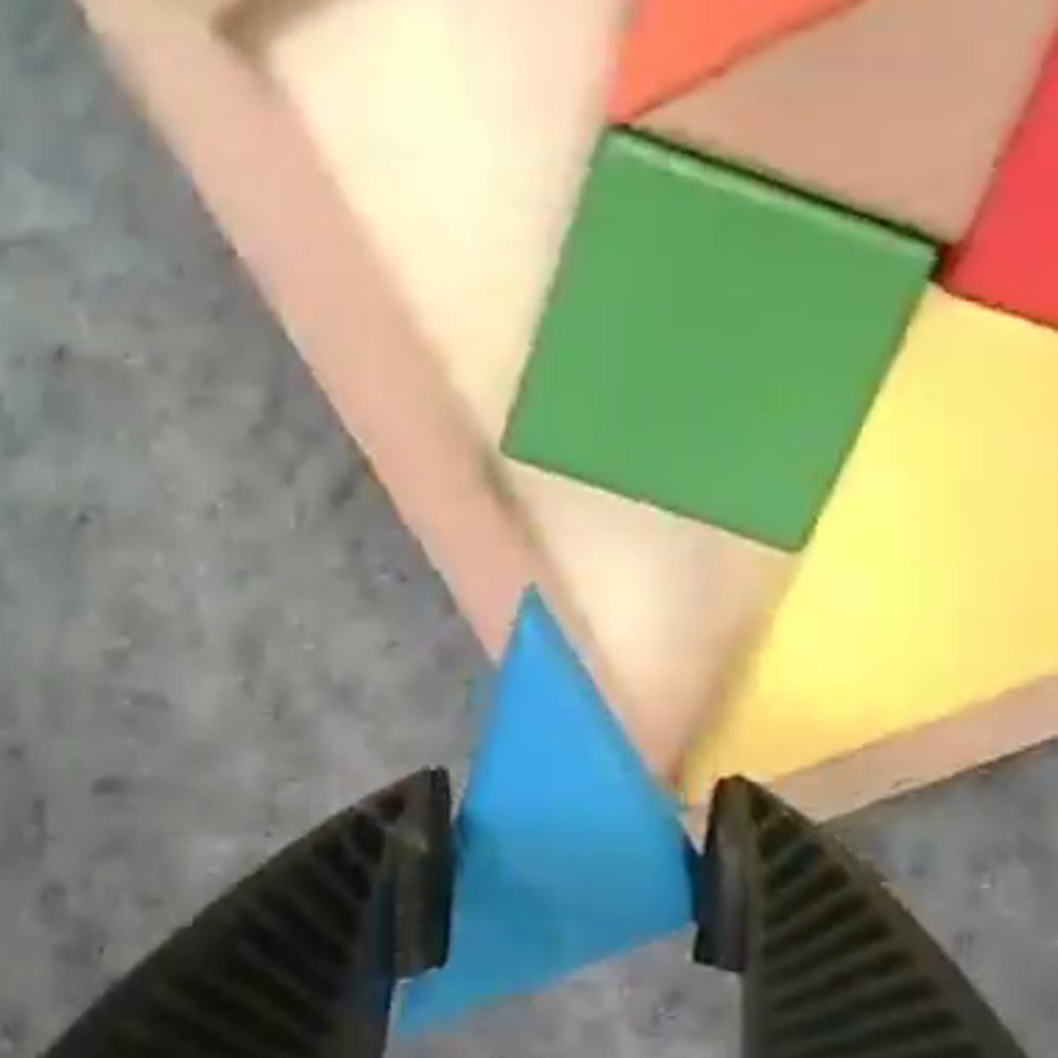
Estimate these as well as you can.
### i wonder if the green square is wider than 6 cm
No.

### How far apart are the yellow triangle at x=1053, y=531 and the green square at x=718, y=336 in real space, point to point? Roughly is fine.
It comes to 4 cm.

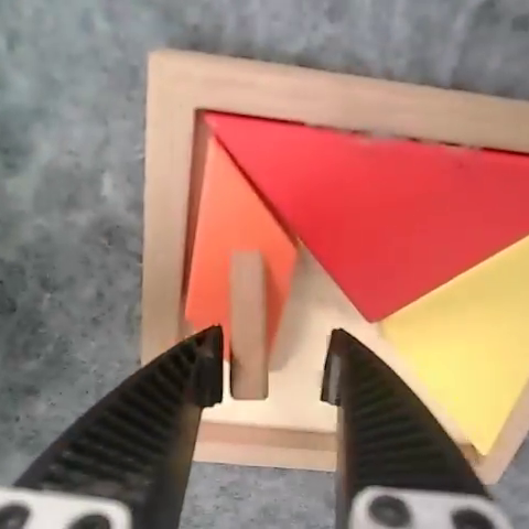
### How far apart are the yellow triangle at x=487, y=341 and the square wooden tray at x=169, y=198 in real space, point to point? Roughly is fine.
It comes to 9 cm.

